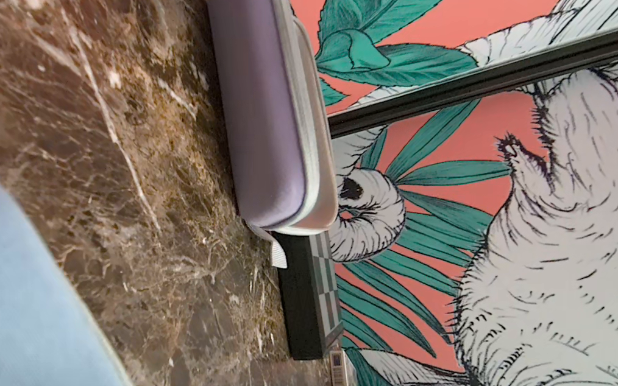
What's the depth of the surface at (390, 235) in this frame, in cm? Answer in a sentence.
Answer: In this image, the depth of the surface at (390, 235) is roughly 76.0 cm.
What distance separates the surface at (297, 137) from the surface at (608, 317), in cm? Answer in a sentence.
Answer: The actual distance between the surface at (297, 137) and the surface at (608, 317) is close to 62.4 cm.
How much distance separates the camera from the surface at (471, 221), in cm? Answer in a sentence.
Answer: The photo places the surface at (471, 221) at a depth of 74.4 cm.
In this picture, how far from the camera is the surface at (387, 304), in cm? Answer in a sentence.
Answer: The surface at (387, 304) sits 72.6 cm from the camera.
